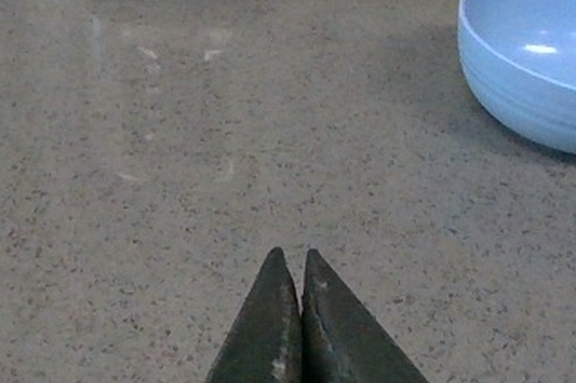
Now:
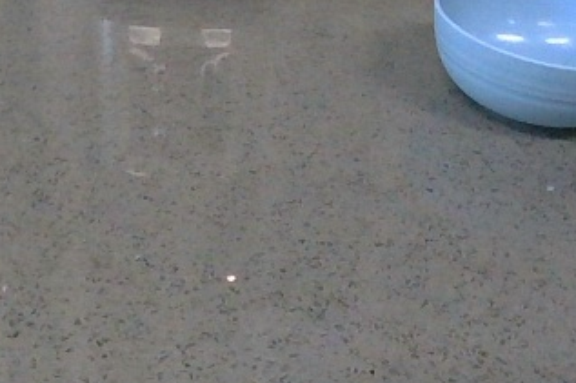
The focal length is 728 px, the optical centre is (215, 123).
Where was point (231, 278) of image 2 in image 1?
hidden
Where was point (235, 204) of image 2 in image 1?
[235, 249]
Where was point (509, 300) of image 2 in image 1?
[547, 373]
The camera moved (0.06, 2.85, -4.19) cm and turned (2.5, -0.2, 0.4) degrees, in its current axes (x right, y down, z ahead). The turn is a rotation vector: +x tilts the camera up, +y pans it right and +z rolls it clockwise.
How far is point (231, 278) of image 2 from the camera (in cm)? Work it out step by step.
In image 1: hidden, so can't triangulate
Depth ≈ 30.5 cm
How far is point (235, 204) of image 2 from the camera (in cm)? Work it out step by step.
In image 1: (235, 249)
Lens distortion: small
Without the rotation = (235, 249) rotated by (-2.5, 0.2, -0.4) degrees = (239, 282)
Parallax in y = 282 - 204 = 78 px
Pixels from centre = 282 - 123 = 159 px
Depth = (focal length · move down - pixels from centre · move ahead) / parallax = (728 · 2.85 - 159 · (-4.19)) / 78 = (2074.8 - (-666.21)) / 78 = 2741.01 / 78 = 35.1 cm
